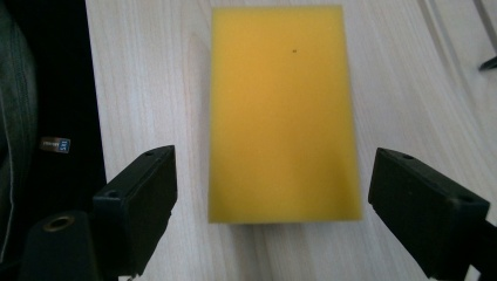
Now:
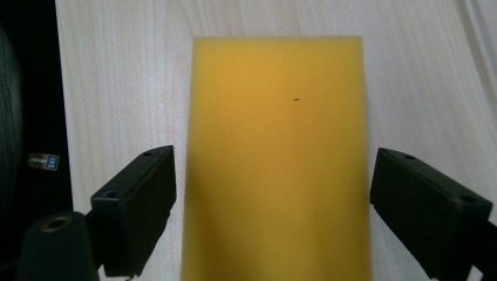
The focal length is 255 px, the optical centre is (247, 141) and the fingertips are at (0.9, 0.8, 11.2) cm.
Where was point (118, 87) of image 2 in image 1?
[143, 67]
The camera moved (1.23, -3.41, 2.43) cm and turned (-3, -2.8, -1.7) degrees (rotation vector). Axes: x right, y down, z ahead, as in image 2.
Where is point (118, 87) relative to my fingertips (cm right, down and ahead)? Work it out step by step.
In image 1: (143, 67)
Lens distortion: small
With the camera's turn undone = (143, 67) rotated by (3, 2.8, 1.7) degrees = (158, 51)
Parallax in x = 158 - 118 = 40 px
Pixels from centre = 158 - 247 = -89 px
Depth = (focal length * move right - pixels from centre * move ahead) / parallax = (255 * 1.23 - (-89) * 2.43) / 40 = (313.65 - (-216.27)) / 40 = 529.92 / 40 = 13.2 cm
Right of the camera = (x - centre x) * depth / focal length = (118 - 247) * 13.2 / 255 = -6.7 cm
Down from the camera = (y - centre y) * depth / focal length = (87 - 141) * 13.2 / 255 = -2.8 cm
From the fingertips = (right, down, depth) - fingertips = (-6.7, -2.8, 13.2) - (0.9, 0.8, 11.2) = (-7.6, -3.6, 2.0) cm
Between the fingers? no
